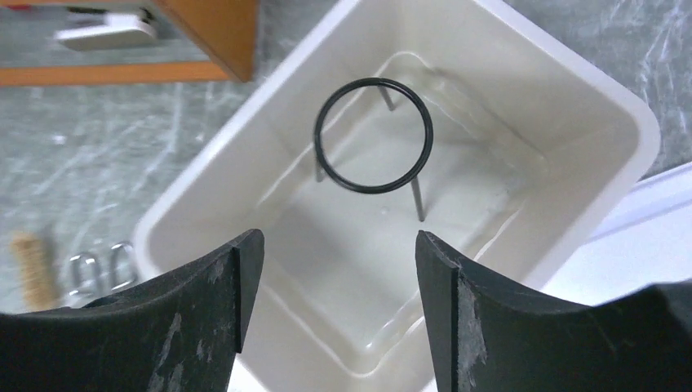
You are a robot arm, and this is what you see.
Prompt: Lateral shift needed to align the end effector with the brown bristle brush (cm)?
Response: left: 35.4

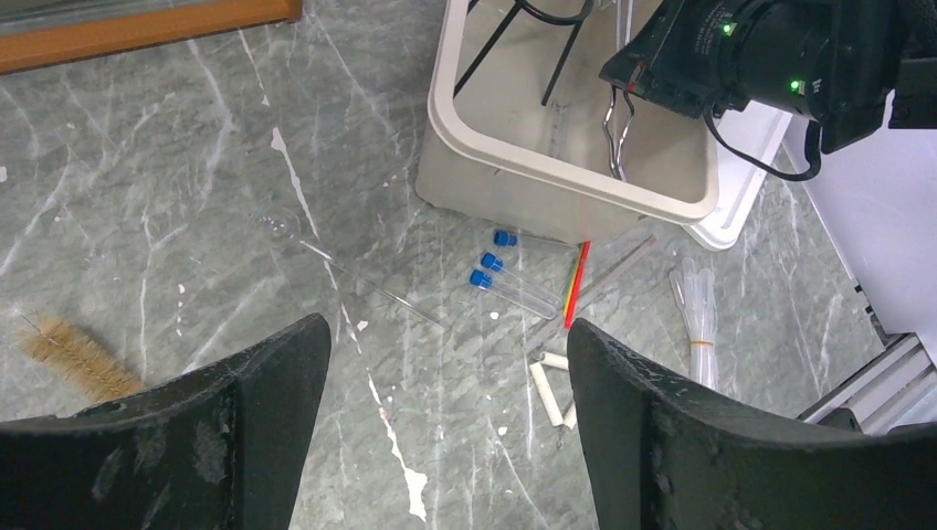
Prompt: Lateral shift needed to align the end effector with the brush located at x=56, y=342 (cm)?
Response: left: 24.1

